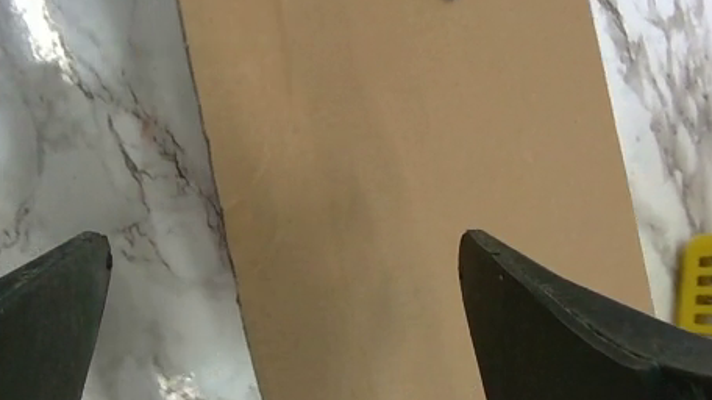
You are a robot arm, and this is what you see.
- How far apart are the fingertips and the box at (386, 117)? Use a full sentence.
- The gap between the jaw tips and the box is about 4.9 cm.
